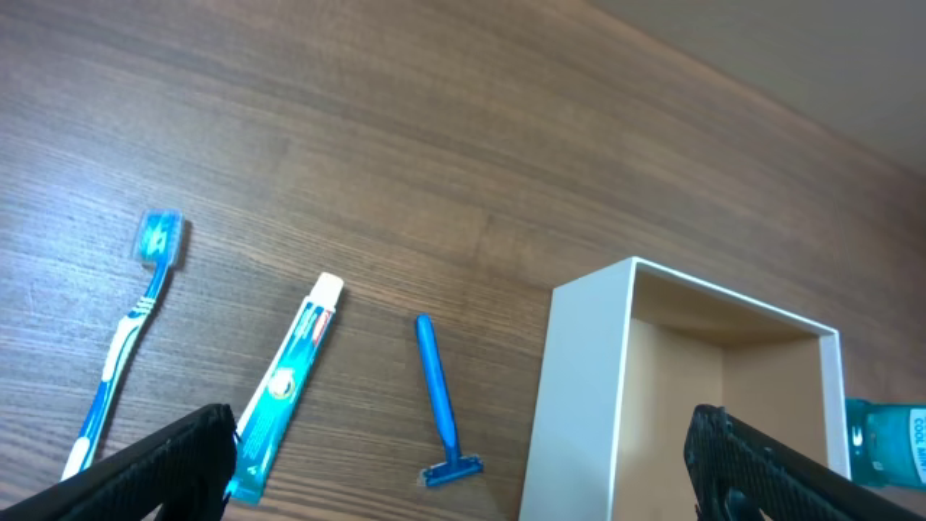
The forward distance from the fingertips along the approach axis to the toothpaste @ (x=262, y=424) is 13.9 centimeters.
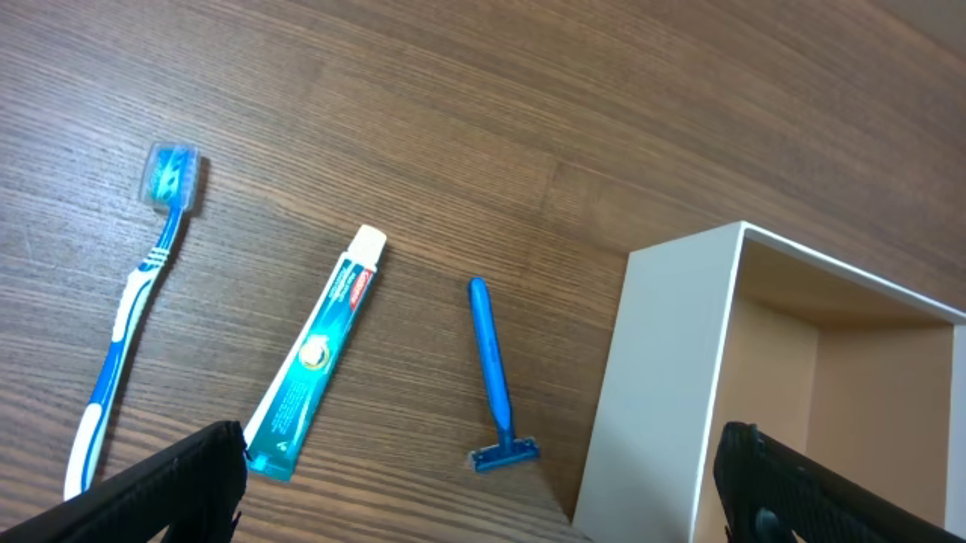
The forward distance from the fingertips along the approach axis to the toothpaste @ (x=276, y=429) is 12.4 centimeters.
